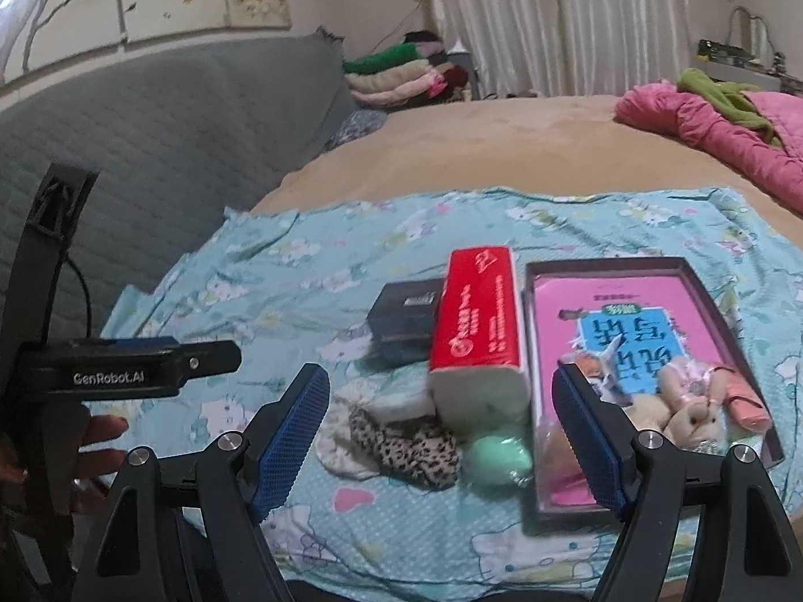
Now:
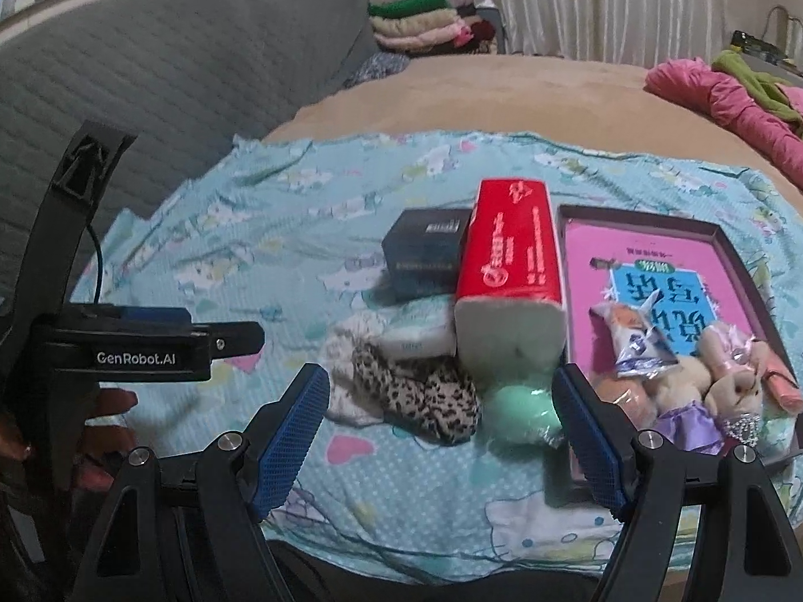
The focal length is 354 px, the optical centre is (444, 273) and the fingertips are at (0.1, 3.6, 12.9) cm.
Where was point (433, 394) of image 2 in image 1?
[419, 449]
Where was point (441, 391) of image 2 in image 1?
[426, 446]
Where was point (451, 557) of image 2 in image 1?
[447, 583]
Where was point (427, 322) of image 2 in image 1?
[408, 389]
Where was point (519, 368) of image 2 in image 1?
[492, 421]
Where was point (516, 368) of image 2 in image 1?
[490, 421]
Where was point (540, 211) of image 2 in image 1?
[503, 279]
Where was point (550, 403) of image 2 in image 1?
[519, 448]
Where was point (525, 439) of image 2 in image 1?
[500, 481]
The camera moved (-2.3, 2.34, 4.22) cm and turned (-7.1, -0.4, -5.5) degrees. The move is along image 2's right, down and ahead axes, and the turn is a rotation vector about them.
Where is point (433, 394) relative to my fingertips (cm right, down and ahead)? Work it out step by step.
Same point in image 1: (419, 449)
Lens distortion: too large to triangulate
Depth ≈ 24.7 cm
Right of the camera ≈ -0.8 cm
Down from the camera ≈ 8.8 cm
Offset = (right, down, depth) - fingertips = (-0.8, 8.8, 24.7) - (0.1, 3.6, 12.9) = (-0.9, 5.2, 11.8) cm
Would closing now pinch that exact spot? no
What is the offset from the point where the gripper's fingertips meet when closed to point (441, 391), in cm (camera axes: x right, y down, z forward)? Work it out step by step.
Same point in image 1: (426, 446)
Lens distortion: too large to triangulate
Depth ≈ 24.9 cm
Right of the camera ≈ -0.2 cm
Down from the camera ≈ 8.6 cm
Offset = (right, down, depth) - fingertips = (-0.2, 8.6, 24.9) - (0.1, 3.6, 12.9) = (-0.3, 5.0, 12.0) cm
Would closing now pinch that exact spot? no
